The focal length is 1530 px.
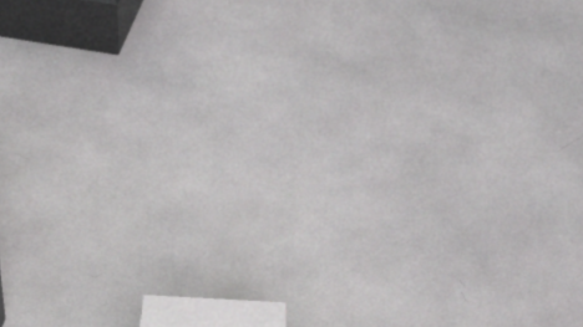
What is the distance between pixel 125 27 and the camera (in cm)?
71.5

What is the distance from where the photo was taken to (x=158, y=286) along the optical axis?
1.984ft

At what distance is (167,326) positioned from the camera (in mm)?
522

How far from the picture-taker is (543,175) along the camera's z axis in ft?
2.186

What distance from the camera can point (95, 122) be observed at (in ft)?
2.223

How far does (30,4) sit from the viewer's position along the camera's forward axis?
0.702 metres

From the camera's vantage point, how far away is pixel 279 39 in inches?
28.75

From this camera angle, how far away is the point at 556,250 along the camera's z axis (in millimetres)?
632
